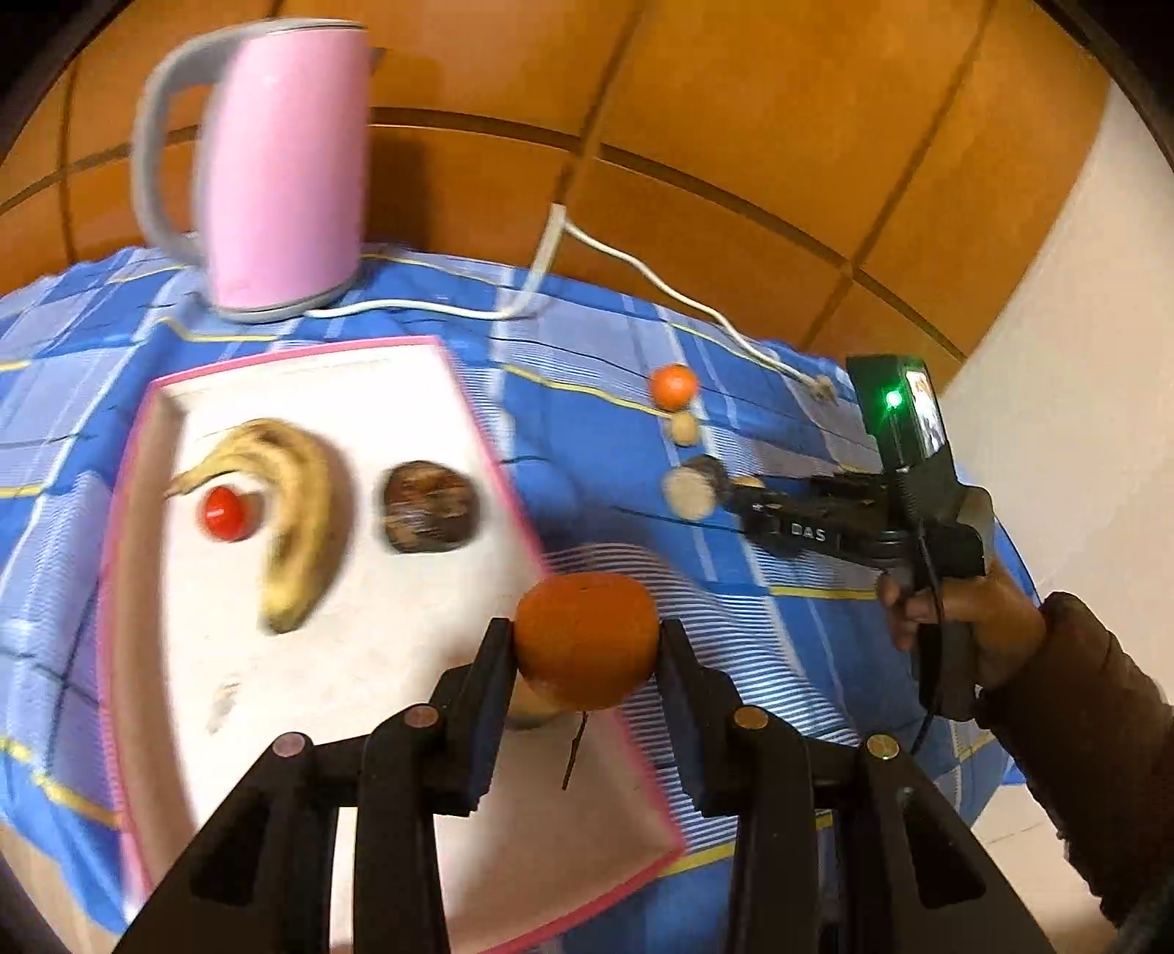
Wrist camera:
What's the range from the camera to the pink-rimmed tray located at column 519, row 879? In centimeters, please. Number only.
12.2

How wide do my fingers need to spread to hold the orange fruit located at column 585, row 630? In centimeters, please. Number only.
3.5

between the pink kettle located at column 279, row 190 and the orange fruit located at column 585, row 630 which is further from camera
pink kettle

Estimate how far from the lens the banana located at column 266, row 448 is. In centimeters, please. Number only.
17.3

